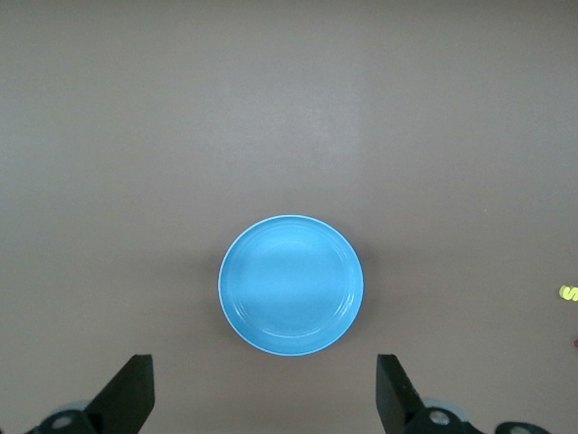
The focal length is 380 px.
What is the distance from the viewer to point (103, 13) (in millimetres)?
503

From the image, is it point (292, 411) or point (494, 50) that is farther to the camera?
point (292, 411)

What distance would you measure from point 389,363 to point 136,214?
1.540 feet

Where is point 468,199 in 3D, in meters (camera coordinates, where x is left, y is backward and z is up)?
(-0.253, -0.529, 0.024)

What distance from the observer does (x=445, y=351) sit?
0.551 meters

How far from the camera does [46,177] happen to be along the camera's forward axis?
1.720 feet

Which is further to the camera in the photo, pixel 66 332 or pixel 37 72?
pixel 66 332

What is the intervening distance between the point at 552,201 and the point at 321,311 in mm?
361

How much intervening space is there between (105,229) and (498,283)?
566 mm

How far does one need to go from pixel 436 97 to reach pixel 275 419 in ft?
1.700

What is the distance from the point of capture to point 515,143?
52.2 centimetres

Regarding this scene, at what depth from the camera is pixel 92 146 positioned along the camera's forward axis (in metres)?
0.520

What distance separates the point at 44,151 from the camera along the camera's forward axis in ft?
1.709

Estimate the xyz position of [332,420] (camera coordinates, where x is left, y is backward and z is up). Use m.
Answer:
(-0.064, -0.560, -0.305)

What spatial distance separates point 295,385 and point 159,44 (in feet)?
1.693

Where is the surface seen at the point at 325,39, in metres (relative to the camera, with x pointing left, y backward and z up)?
(-0.049, -0.507, 0.238)

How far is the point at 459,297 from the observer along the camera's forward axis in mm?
543

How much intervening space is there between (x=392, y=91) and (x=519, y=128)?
18.5cm

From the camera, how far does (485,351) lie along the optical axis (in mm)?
551

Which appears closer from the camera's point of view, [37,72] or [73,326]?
[37,72]

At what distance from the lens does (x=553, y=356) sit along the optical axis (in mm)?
552
